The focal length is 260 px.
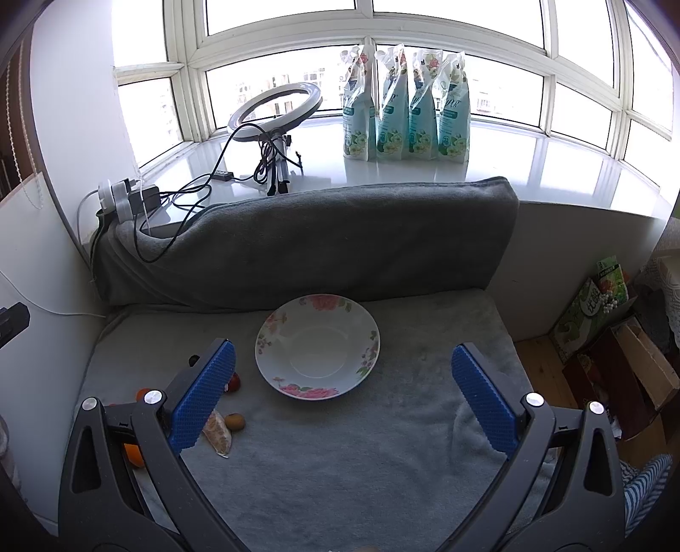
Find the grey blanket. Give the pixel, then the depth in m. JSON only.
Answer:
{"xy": [340, 458], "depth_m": 0.253}

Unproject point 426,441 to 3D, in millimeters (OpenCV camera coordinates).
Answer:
(104, 212, 256)

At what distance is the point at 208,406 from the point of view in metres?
0.080

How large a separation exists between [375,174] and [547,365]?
2.227 feet

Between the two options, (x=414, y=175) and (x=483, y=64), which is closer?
(x=414, y=175)

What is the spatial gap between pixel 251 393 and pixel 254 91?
107.0cm

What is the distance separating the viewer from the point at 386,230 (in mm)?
351

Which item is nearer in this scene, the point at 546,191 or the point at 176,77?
the point at 546,191

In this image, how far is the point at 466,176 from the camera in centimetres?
39.9

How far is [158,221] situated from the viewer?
1.181 feet

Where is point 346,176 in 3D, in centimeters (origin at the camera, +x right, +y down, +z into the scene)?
(0.9, -14.9, 41.1)

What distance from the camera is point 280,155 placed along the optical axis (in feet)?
1.294

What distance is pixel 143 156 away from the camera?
64.8cm

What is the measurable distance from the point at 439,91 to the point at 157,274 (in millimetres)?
601

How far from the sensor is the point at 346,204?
0.331m

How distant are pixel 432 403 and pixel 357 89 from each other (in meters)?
0.505

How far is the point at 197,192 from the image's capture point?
428 millimetres

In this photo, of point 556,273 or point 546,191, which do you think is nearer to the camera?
point 546,191
